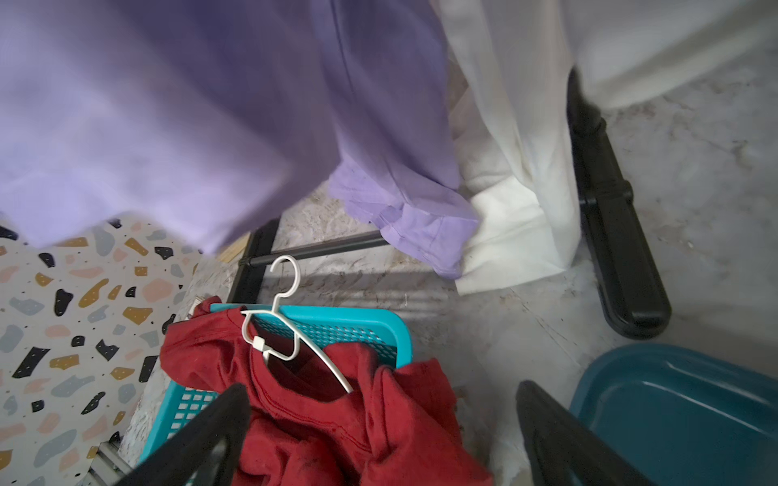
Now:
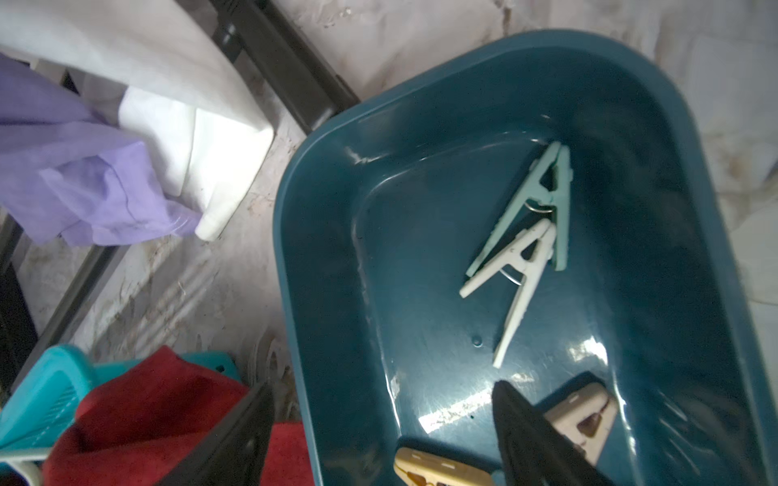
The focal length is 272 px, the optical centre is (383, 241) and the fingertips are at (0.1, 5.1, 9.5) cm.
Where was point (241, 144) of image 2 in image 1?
[534, 259]
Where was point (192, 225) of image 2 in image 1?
[455, 276]
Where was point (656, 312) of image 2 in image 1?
out of view
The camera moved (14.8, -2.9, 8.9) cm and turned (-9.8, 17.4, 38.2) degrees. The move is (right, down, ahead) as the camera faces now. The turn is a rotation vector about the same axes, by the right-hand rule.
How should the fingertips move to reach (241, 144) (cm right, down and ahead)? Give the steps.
Match in image 1: (534, 259)
Lens distortion: small
With the camera's turn undone = (534, 259) rotated by (9.8, -17.4, -38.2) degrees = (413, 151)
Disparity in x = 413 - 241 = 172 px
Pixels from centre = 413 - 383 = 30 px
Depth = (focal length × move right - pixels from centre × move ahead) / disparity = (272 × 14.8 - 30 × 8.9) / 172 = (4025.6 - 267) / 172 = 3758.6 / 172 = 21.9 cm
Right of the camera ≈ -11.4 cm
Down from the camera ≈ -7.3 cm
Offset = (right, down, depth) - fingertips = (-11.4, -7.3, 21.9) - (0.1, 5.1, 9.5) = (-11.5, -12.4, 12.4) cm
Between the fingers? no
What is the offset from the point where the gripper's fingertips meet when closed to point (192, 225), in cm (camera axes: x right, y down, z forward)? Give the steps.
Match in image 1: (455, 276)
Lens distortion: small
With the camera's turn undone = (455, 276) rotated by (9.8, -17.4, -38.2) degrees = (368, 208)
Disparity in x = 368 - 192 = 176 px
Pixels from centre = 368 - 383 = -15 px
Depth = (focal length × move right - pixels from centre × move ahead) / disparity = (272 × 14.8 - (-15) × 8.9) / 176 = (4025.6 - (-133.5)) / 176 = 4159.1 / 176 = 23.6 cm
Right of the camera = (x - centre x) × depth / focal length = (192 - 383) × 23.6 / 272 = -16.6 cm
Down from the camera = (y - centre y) × depth / focal length = (225 - 241) × 23.6 / 272 = -1.4 cm
Offset = (right, down, depth) - fingertips = (-16.6, -1.4, 23.6) - (0.1, 5.1, 9.5) = (-16.7, -6.5, 14.1) cm
Between the fingers? no
